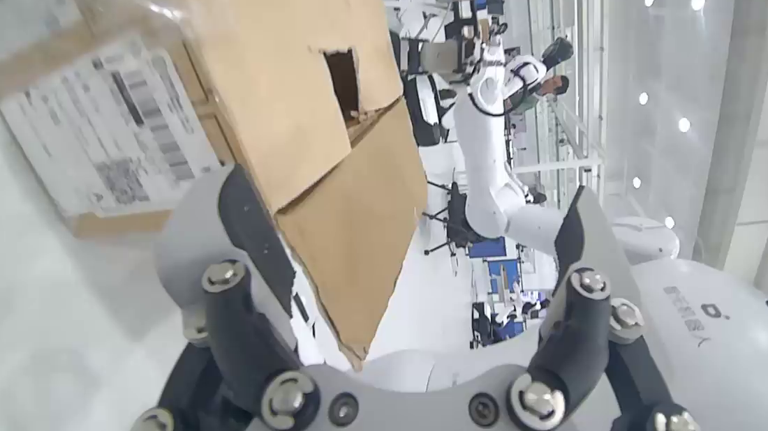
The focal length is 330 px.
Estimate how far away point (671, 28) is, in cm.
645.9
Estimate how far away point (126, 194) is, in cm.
17.4
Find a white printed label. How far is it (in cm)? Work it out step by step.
Pixel: (108, 130)
Endpoints: (74, 63), (150, 210)
Size in pixels = √((150 − 74)² + (210 − 63)²) = 165 px
True size ≈ 7.8 cm
Depth = focal length × true size ÷ size in pixels = 330 × 7.8 ÷ 165 = 15.6 cm
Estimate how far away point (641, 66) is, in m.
6.999
